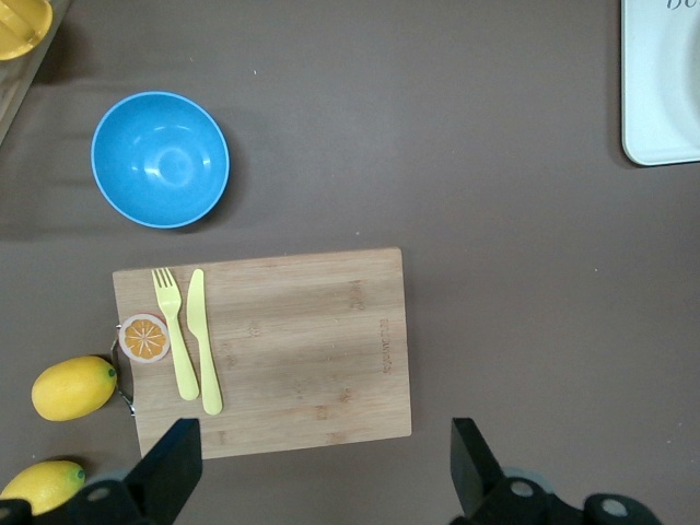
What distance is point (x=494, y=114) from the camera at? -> Its depth is about 49.8 cm.
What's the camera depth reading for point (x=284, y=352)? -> About 50.1 cm from the camera.
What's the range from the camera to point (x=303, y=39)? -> Point (x=303, y=39) sits about 46.8 cm away.
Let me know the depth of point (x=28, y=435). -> I'd say 50.0 cm.
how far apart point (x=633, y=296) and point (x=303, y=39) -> Roughly 51.6 cm.
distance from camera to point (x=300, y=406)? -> About 51.2 cm.
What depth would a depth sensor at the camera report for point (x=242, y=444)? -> Depth: 51.2 cm.
